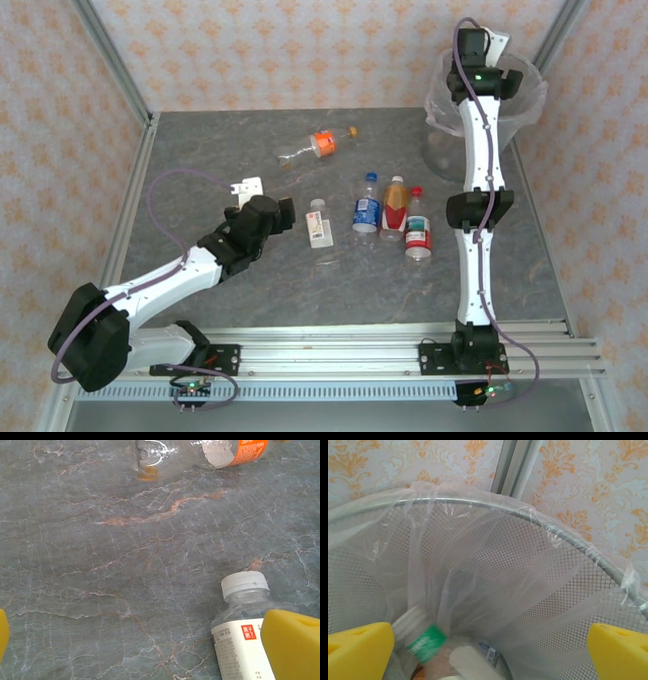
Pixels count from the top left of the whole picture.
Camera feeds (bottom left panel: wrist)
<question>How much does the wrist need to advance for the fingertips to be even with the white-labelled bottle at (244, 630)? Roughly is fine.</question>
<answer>About 7 centimeters.</answer>
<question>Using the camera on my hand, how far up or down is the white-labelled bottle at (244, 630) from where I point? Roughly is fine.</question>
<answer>9 centimeters down.</answer>
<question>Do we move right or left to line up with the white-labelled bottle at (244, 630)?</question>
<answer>Right.</answer>
